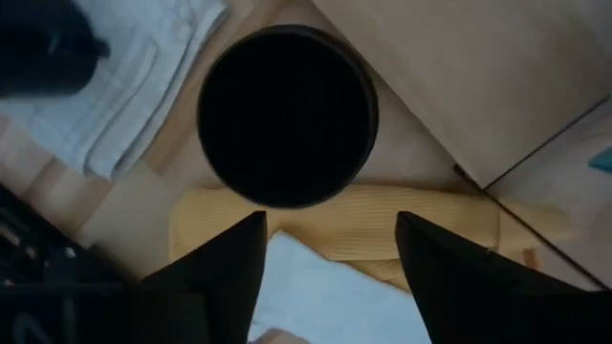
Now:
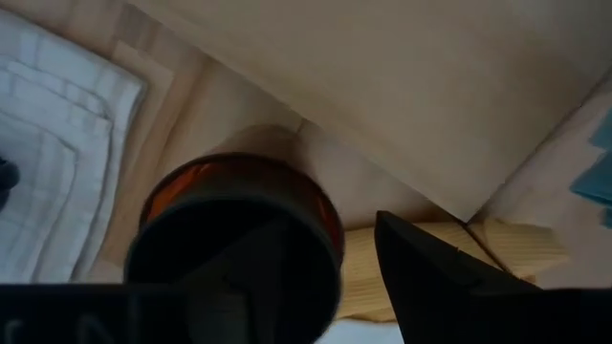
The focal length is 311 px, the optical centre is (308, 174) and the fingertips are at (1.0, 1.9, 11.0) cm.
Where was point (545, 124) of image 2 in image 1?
[573, 111]
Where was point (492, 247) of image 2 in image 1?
[501, 220]
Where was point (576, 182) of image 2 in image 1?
[596, 156]
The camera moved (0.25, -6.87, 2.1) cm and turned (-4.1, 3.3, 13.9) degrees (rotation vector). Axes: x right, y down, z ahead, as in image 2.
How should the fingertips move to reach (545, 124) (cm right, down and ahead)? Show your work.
Match in image 1: (573, 111)
Lens distortion: small
Without the rotation = (573, 111) rotated by (4.1, -3.3, -13.9) degrees = (525, 32)
Parallax in y = 32 - 124 = -92 px
Pixels from centre = 32 - 174 = -142 px
Depth = (focal length * move down - pixels from centre * move ahead) / parallax = (311 * (-6.87) - (-142) * 2.1) / (-92) = (-2136.57 - (-298.2)) / (-92) = -1838.37 / (-92) = 20.0 cm
Right of the camera ~ 15.5 cm
Down from the camera ~ -3.3 cm
From the fingertips = (right, down, depth) - fingertips = (15.5, -3.3, 20.0) - (1.0, 1.9, 11.0) = (14.5, -5.2, 9.0) cm
Between the fingers? no
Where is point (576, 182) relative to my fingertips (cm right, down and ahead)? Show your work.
Match in image 1: (596, 156)
Lens distortion: small
Without the rotation = (596, 156) rotated by (4.1, -3.3, -13.9) degrees = (554, 71)
Parallax in y = 71 - 182 = -111 px
Pixels from centre = 71 - 174 = -103 px
Depth = (focal length * move down - pixels from centre * move ahead) / parallax = (311 * (-6.87) - (-103) * 2.1) / (-111) = (-2136.57 - (-216.3)) / (-111) = -1920.27 / (-111) = 17.3 cm
Right of the camera ~ 15.2 cm
Down from the camera ~ 0.5 cm
From the fingertips = (right, down, depth) - fingertips = (15.2, 0.5, 17.3) - (1.0, 1.9, 11.0) = (14.2, -1.4, 6.3) cm
Between the fingers? no
